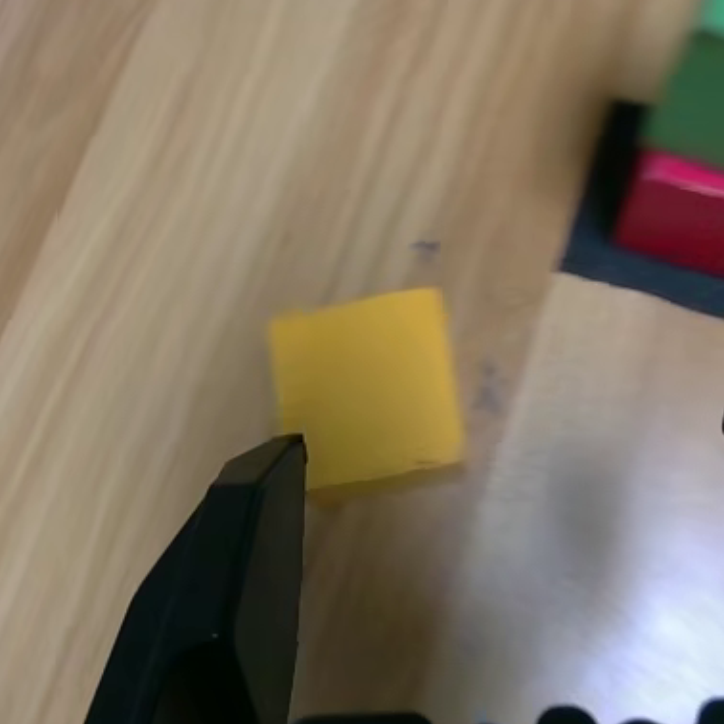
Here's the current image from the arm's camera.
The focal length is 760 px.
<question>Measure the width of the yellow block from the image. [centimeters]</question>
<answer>3.8</answer>
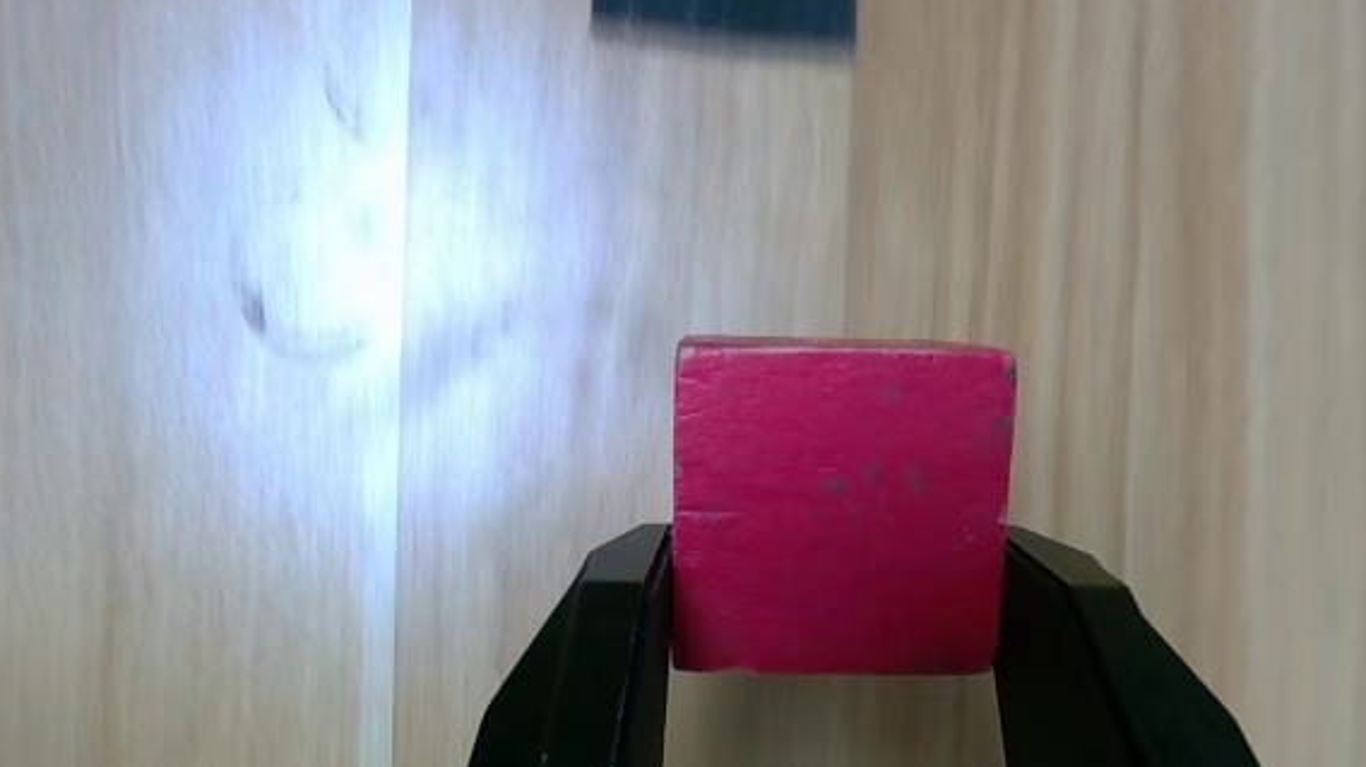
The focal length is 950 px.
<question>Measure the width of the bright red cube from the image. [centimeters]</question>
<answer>4.0</answer>
